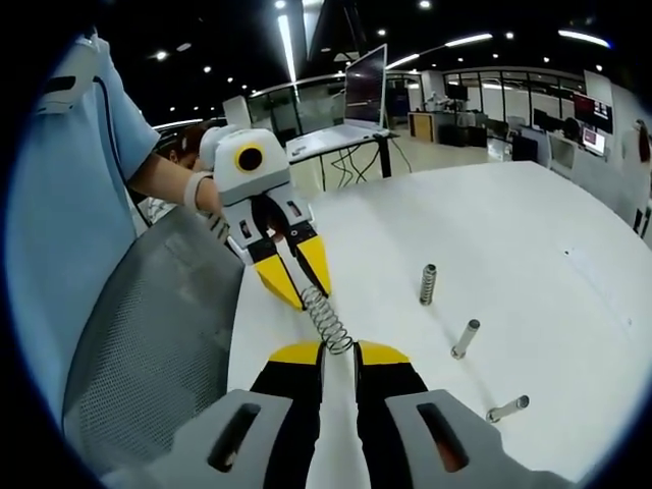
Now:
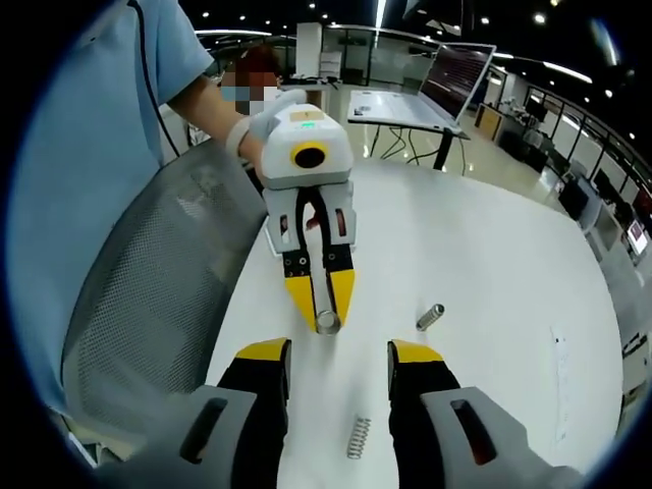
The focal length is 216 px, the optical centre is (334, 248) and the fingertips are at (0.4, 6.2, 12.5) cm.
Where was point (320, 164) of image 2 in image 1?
[260, 163]
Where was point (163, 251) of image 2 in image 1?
[155, 315]
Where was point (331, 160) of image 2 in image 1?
[268, 157]
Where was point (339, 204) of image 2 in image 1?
[289, 197]
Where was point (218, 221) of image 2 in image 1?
[201, 286]
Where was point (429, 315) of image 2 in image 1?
[424, 281]
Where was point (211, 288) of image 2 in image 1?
[210, 351]
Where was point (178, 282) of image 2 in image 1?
[176, 345]
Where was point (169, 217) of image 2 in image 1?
[154, 282]
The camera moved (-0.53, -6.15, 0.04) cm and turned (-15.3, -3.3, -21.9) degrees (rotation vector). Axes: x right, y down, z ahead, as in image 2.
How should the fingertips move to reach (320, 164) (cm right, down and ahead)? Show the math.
Same point in image 1: (260, 163)
Lens distortion: too large to triangulate
Depth by eye ≈ 14.0 cm
Right of the camera ≈ -1.0 cm
Down from the camera ≈ -5.8 cm
From the fingertips = (right, down, depth) − fingertips = (-1.0, -5.8, 14.0) − (0.4, 6.2, 12.5) = (-1.4, -12.0, 1.5) cm
Would closing now pinch that exact spot? no
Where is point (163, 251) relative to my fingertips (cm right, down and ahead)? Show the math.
Same point in image 1: (155, 315)
Lens distortion: significant, but it mostly cancels in the depth
Corrected for the turn = (155, 315) rotated by (15.3, 3.3, 21.9) degrees = (175, 190)
Parallax in y = 190 − 251 = -61 px
Pixels from centre = 190 − 248 = -58 px
Depth = (focal length × move down − pixels from centre × move ahead) ÷ parallax = (216 × (-6.15) − (-58) × 0.04) ÷ (-61) = (-1328.4 − (-2.32)) ÷ (-61) = -1326.08 ÷ (-61) = 21.7 cm
Right of the camera ≈ -22.3 cm
Down from the camera ≈ 0.3 cm
From the fingertips = (right, down, depth) − fingertips = (-22.3, 0.3, 21.7) − (0.4, 6.2, 12.5) = (-22.7, -5.9, 9.2) cm
Would closing now pinch that exact spot? no
